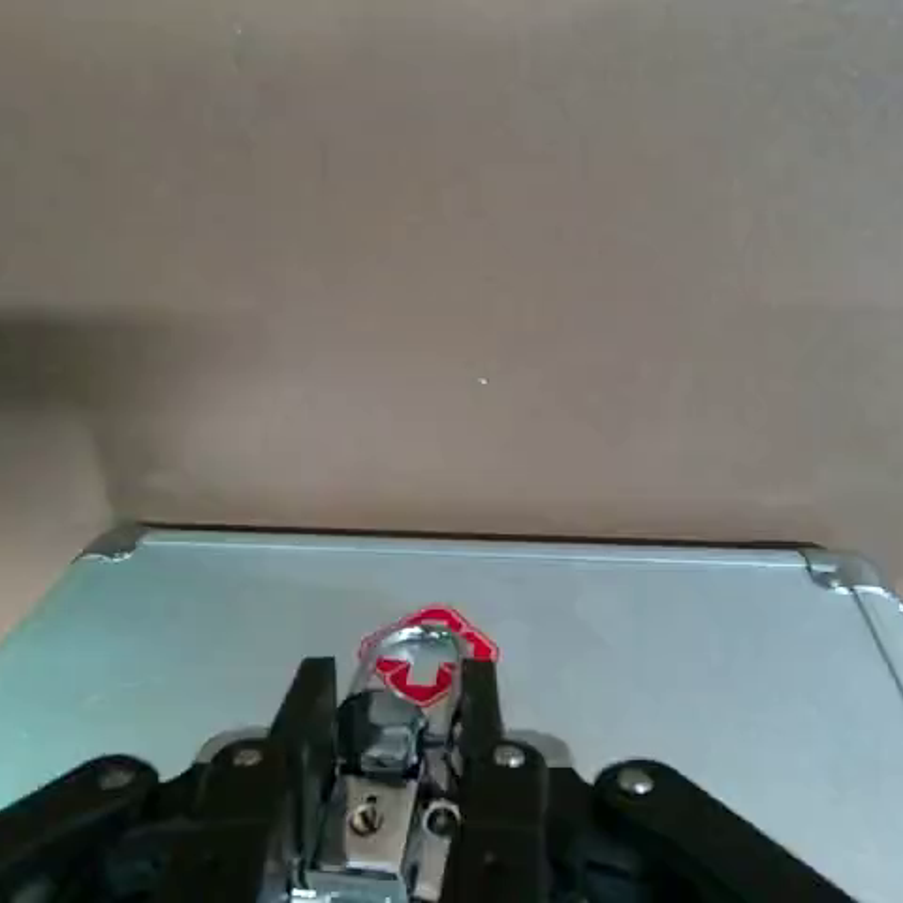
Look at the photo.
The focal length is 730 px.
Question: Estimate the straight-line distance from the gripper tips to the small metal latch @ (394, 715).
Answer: 1.6cm

